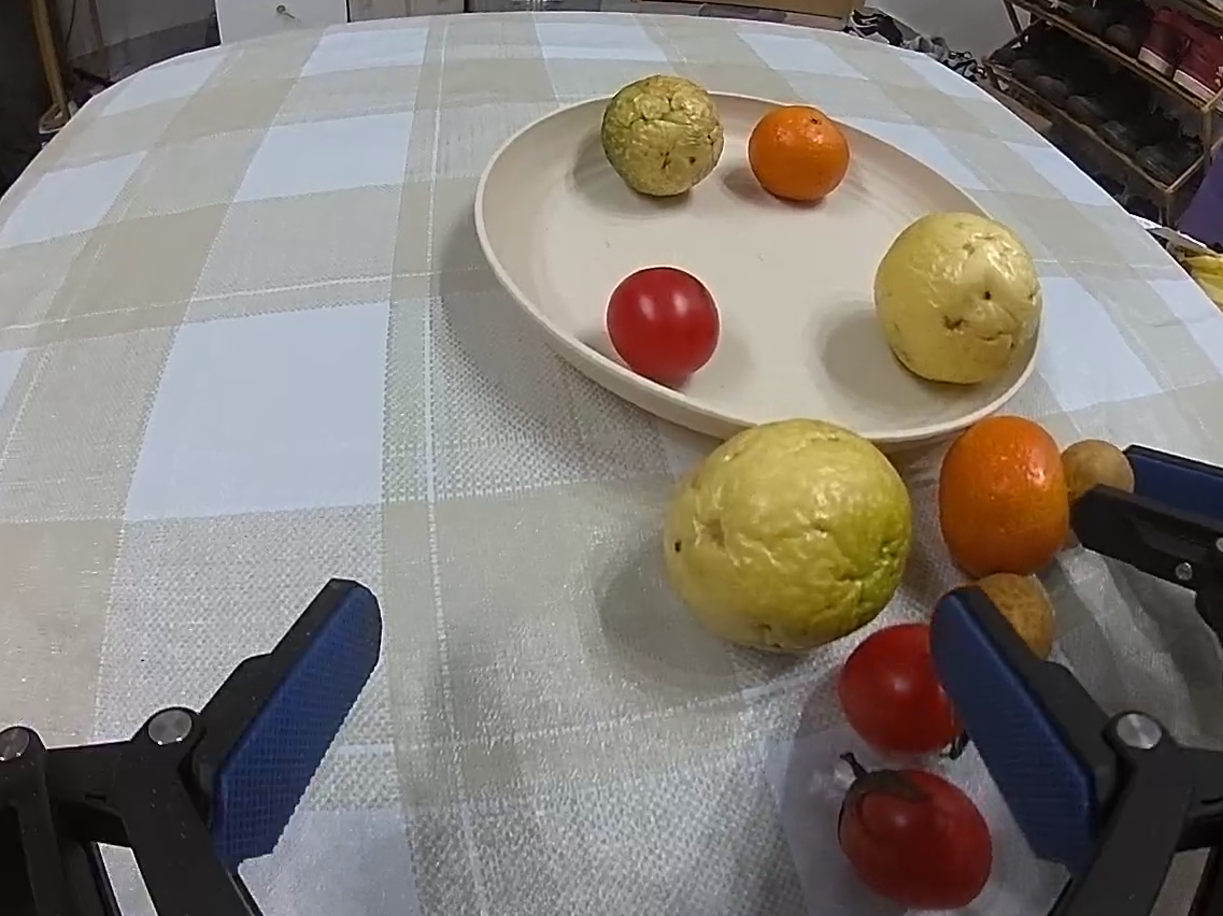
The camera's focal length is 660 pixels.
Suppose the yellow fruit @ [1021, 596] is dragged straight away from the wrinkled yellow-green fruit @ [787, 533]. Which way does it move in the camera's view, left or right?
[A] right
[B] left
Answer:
[A] right
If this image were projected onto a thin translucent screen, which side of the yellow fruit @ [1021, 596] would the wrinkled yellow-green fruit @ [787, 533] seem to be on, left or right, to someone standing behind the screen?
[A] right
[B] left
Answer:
[A] right
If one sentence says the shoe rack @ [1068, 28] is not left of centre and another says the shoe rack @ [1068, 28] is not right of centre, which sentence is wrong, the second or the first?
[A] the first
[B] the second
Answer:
[B] the second
